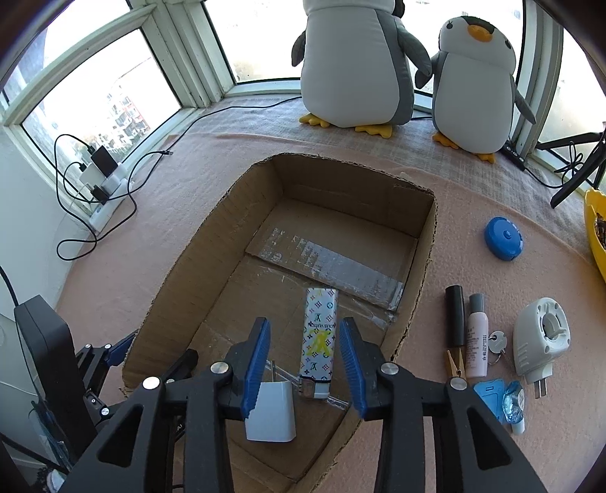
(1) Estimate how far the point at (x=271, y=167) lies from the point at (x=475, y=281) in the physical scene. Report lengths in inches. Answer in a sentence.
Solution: I get 9.0 in.
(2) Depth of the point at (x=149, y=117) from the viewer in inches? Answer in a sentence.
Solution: The point at (x=149, y=117) sits about 16.1 in away.
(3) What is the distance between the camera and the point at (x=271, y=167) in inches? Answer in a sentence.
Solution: I'd say 8.7 in.
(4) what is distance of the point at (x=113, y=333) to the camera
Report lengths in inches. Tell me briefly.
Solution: 8.9 in or so.
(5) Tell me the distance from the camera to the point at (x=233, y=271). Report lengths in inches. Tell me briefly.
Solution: 8.9 in from the camera.
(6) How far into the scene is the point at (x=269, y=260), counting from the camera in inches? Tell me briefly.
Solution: Roughly 8.6 in from the viewpoint.
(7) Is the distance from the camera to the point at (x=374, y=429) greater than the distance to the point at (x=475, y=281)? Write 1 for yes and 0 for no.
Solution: 0
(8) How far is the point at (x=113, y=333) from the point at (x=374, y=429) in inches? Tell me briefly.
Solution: Close to 12.8 in.
